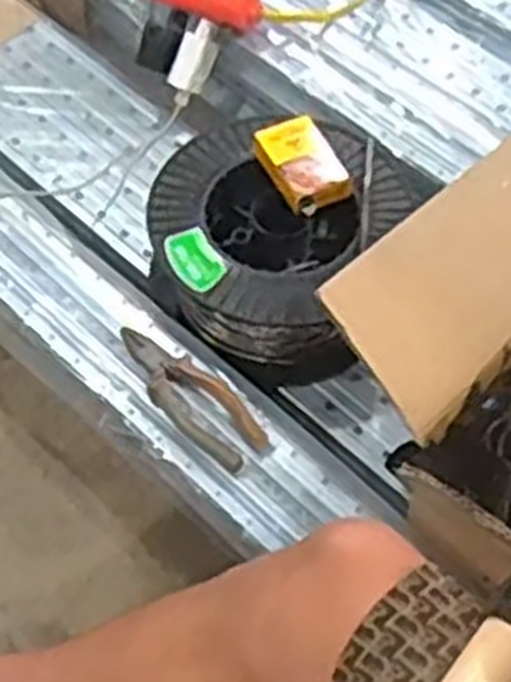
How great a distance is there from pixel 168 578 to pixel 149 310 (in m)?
0.251

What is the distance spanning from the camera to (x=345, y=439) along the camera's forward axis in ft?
3.177

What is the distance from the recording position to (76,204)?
1104 mm

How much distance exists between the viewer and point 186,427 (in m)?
0.880

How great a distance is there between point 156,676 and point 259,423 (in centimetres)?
29.7

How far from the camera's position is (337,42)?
1.142 meters

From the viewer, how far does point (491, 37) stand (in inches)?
49.68

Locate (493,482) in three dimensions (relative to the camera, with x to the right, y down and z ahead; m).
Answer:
(0.172, 0.104, 0.773)

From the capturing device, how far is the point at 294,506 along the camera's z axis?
848mm

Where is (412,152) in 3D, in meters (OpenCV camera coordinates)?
(0.151, -0.181, 1.068)

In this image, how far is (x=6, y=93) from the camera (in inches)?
46.34

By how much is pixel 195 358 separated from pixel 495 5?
2.072 feet

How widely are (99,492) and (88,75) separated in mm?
491

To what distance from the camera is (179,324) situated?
3.167 ft

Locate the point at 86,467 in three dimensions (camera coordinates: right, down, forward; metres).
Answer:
(-0.168, 0.126, 1.016)

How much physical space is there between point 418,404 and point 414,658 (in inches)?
13.18

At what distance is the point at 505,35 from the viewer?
1263mm
